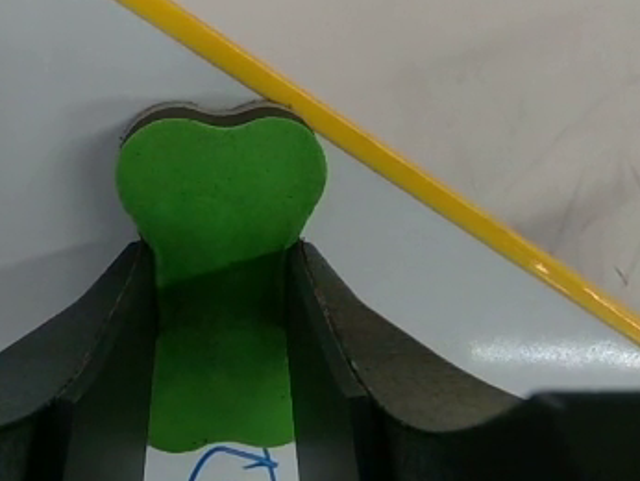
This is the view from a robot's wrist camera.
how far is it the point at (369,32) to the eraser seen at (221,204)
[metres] 0.280
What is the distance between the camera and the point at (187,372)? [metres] 0.145
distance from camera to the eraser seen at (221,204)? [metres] 0.129
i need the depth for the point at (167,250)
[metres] 0.131
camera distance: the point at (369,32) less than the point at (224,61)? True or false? false
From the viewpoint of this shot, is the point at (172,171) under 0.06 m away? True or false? false
